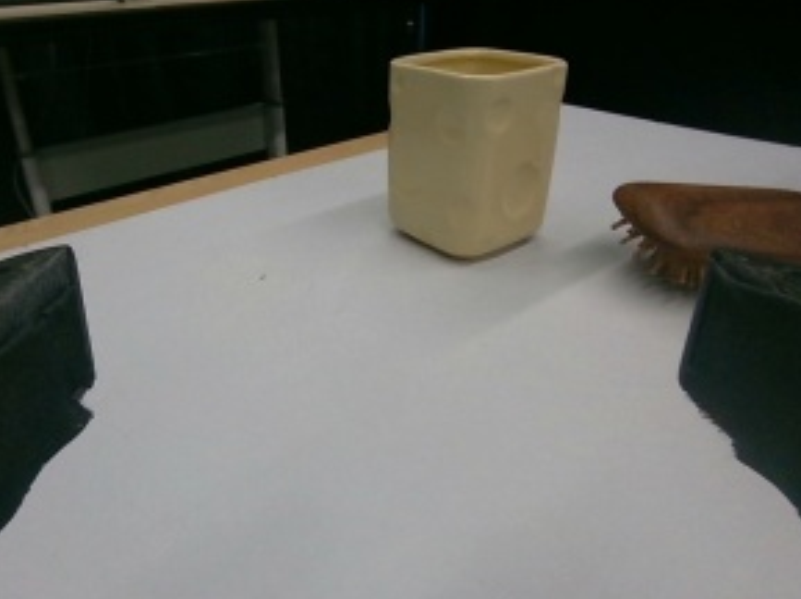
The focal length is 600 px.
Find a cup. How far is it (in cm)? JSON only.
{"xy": [475, 98], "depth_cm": 31.6}
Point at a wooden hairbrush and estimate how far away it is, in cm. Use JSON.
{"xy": [791, 228], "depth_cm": 32.2}
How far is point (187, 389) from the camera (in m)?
0.27
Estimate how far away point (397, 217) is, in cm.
39.2
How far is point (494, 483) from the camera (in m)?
0.22
